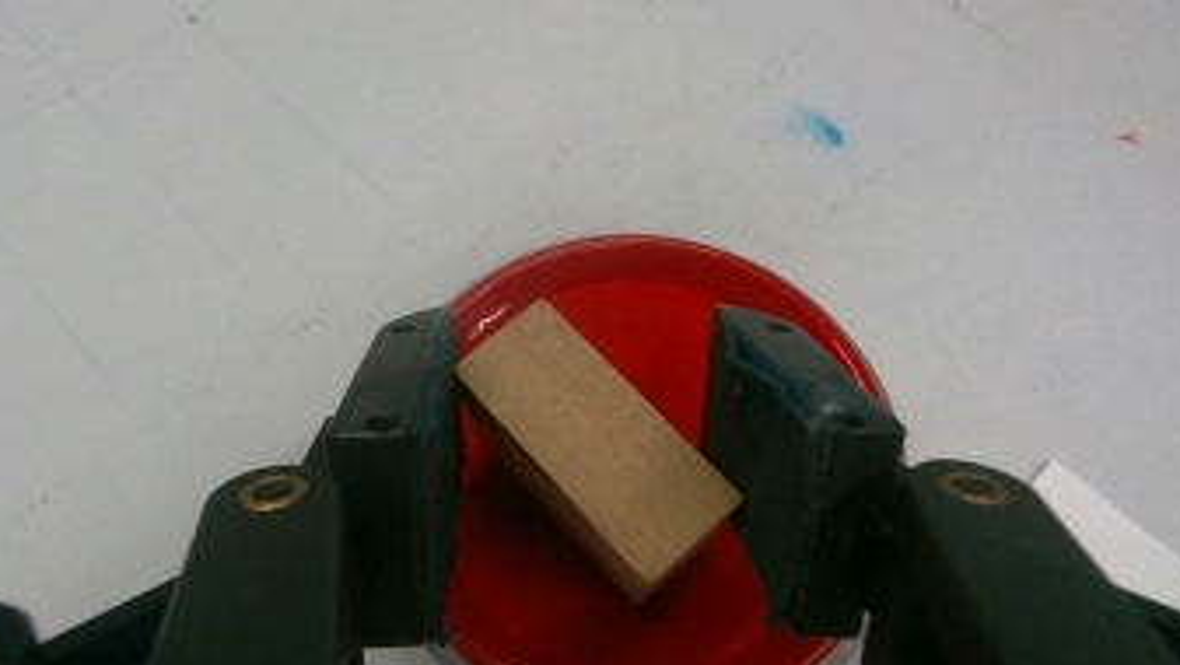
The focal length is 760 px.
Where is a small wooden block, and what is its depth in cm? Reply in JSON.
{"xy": [639, 498], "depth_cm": 8.0}
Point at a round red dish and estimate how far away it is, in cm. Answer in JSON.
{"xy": [670, 663], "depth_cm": 10.2}
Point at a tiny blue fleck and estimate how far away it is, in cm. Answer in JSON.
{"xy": [807, 124], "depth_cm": 15.2}
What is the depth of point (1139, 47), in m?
0.157
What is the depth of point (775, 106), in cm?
15.4
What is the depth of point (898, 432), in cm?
6.5
